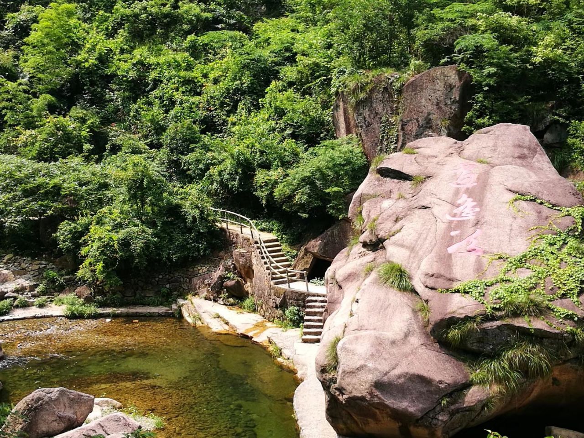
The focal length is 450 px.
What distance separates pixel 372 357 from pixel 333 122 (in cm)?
1286

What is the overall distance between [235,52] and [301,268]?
15.9 meters

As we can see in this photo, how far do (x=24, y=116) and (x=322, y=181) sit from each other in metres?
19.0

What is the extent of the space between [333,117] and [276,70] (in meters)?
8.14

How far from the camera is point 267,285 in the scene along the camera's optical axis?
15219 mm

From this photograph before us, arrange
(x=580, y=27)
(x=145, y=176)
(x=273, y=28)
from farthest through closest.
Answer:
(x=273, y=28)
(x=145, y=176)
(x=580, y=27)

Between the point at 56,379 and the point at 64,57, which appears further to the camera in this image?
the point at 64,57

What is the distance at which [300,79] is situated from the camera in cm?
2192

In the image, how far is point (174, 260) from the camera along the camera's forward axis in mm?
18125

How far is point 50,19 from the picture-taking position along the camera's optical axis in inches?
1109

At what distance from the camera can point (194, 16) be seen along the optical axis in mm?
30781

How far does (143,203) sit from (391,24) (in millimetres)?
12120

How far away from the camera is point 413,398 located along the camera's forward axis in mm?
6754

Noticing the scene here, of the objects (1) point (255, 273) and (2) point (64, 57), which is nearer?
(1) point (255, 273)

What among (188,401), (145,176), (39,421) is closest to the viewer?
(39,421)

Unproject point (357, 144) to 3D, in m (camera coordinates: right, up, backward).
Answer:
(2.44, 2.75, -16.66)

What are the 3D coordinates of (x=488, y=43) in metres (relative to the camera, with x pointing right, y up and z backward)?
(5.90, 5.29, -13.51)

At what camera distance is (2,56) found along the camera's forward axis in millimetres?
28359

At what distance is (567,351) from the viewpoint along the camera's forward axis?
22.5 ft

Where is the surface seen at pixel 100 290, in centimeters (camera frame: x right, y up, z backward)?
(-759, -284, -1777)

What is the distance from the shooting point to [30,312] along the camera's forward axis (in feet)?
54.3

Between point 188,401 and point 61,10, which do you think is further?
point 61,10

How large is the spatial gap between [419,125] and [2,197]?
17.1 metres
